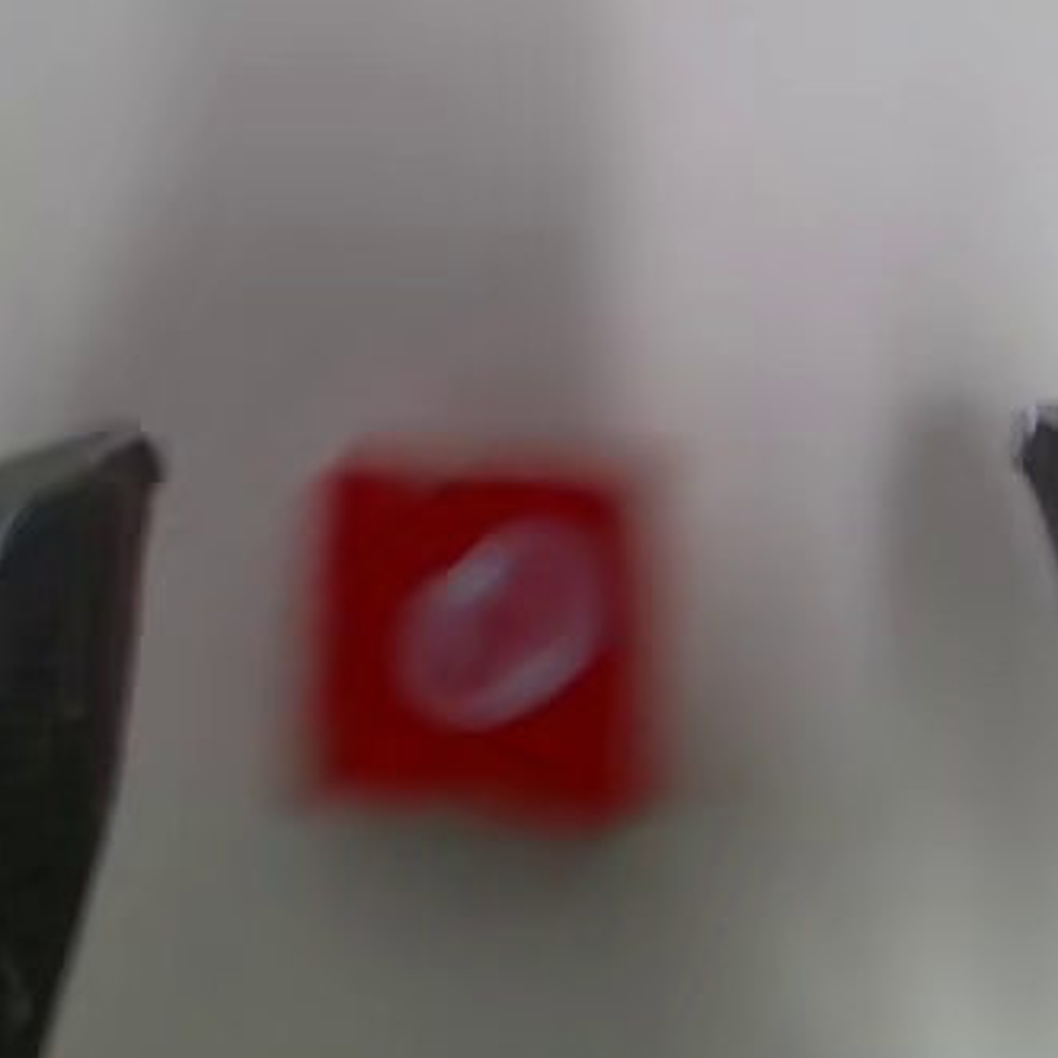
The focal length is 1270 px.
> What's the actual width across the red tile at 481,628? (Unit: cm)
2.9 centimetres.
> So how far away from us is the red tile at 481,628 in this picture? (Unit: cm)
10.7 centimetres.
